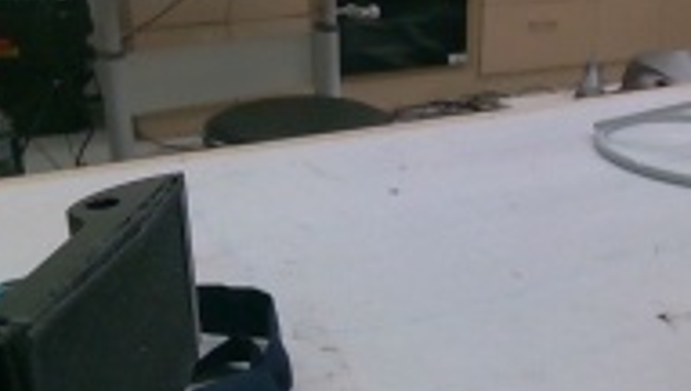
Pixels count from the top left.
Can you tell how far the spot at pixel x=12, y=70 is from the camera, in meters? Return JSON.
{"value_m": 2.649}
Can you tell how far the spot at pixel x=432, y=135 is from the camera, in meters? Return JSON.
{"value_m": 0.472}
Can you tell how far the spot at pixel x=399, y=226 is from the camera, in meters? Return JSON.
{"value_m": 0.346}
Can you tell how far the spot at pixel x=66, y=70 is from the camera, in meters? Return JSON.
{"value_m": 2.674}
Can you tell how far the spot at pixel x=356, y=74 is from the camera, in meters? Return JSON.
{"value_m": 2.959}
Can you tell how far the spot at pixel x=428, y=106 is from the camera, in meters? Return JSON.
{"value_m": 3.033}
